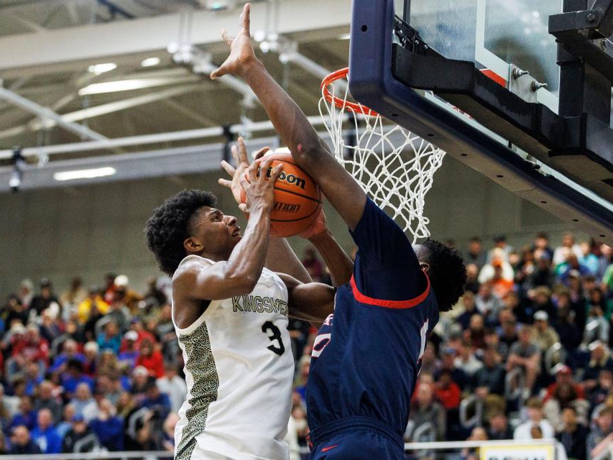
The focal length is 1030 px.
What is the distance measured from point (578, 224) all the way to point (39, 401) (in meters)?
10.9

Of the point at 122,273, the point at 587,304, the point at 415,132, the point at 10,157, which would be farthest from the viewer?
the point at 122,273

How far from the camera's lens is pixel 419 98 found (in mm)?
3322

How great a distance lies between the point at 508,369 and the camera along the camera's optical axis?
38.2 ft

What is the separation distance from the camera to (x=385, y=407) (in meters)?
3.53

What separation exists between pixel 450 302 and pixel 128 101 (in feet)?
47.1

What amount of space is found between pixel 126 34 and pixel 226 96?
4729 millimetres

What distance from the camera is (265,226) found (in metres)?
3.60

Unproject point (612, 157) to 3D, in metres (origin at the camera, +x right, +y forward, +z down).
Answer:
(1.11, 3.72, -0.26)

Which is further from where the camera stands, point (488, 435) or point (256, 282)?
point (488, 435)

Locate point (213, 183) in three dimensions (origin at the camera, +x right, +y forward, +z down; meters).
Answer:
(-1.92, 21.20, -0.95)

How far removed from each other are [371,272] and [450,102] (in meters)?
0.65

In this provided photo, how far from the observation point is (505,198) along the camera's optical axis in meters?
19.3

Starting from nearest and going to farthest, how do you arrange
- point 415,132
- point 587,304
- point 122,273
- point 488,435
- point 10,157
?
point 415,132
point 488,435
point 587,304
point 10,157
point 122,273

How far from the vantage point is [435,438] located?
1095cm

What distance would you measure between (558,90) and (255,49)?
10.6 metres

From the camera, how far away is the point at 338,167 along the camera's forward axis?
359cm

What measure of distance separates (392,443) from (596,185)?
1261mm

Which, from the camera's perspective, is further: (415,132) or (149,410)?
(149,410)

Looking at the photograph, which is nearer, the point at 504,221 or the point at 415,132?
the point at 415,132

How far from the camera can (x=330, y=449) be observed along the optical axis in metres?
3.45

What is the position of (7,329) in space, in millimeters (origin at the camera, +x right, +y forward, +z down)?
(-5155, 17795, 1716)

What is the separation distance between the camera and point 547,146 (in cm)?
358
